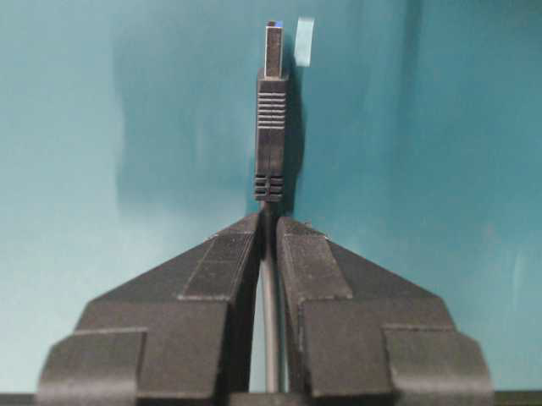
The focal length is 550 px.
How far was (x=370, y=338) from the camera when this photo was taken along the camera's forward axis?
7.3cm

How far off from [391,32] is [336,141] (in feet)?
0.11

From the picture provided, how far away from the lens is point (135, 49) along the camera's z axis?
0.15 m

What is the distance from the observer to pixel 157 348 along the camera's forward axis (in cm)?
7.0

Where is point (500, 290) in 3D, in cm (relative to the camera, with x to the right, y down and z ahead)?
(7.3, 2.7, 17.4)

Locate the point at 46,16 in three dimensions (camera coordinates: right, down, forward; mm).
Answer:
(-62, -51, 144)

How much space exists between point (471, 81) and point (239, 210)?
0.08m

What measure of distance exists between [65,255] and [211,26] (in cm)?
8.6

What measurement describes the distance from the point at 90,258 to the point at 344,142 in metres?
0.09

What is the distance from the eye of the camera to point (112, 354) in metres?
0.07

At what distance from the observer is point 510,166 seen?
159 mm

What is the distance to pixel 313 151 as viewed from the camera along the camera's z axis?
158mm

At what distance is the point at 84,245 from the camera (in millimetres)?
170

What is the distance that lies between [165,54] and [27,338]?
110mm

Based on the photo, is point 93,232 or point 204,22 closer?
point 204,22

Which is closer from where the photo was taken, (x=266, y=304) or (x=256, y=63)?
(x=256, y=63)

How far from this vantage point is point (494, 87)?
0.15 m

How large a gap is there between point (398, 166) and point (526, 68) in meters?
0.04

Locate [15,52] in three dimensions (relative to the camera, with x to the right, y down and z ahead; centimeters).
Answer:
(-7.2, -4.3, 14.8)

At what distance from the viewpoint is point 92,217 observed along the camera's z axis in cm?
16.6
